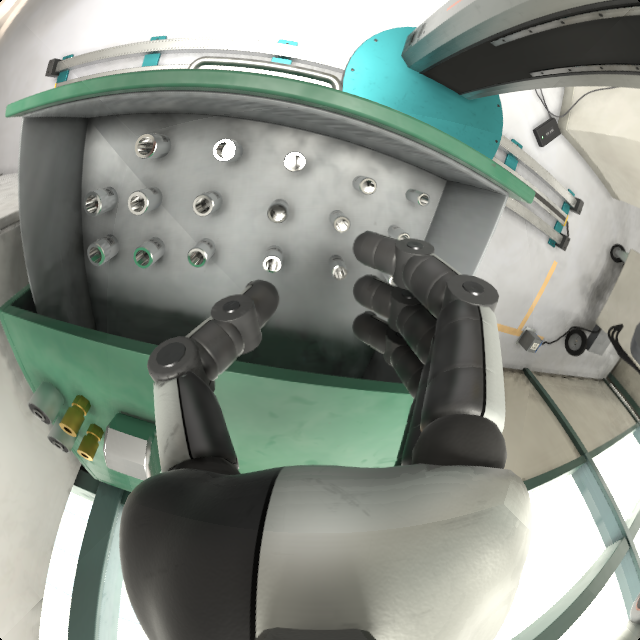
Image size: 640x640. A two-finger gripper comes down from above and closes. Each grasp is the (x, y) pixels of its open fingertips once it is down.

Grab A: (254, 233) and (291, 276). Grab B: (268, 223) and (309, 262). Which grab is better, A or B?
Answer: A

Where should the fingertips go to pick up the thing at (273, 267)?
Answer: [[256, 251], [291, 258]]

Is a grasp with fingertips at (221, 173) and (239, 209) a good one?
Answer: No

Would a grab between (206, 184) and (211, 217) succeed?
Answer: Yes

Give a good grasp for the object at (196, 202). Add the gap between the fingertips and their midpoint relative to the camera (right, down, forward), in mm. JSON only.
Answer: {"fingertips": [[202, 183], [219, 218]], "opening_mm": 45, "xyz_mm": [-118, -129, 259]}

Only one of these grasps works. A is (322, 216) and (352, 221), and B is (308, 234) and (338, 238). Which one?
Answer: A

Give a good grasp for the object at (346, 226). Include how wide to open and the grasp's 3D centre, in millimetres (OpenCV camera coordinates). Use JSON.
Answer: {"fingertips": [[323, 228], [352, 208]], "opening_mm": 39, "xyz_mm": [19, -111, 283]}

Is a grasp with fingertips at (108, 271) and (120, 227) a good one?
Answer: Yes

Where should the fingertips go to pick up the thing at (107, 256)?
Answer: [[106, 268], [113, 225]]

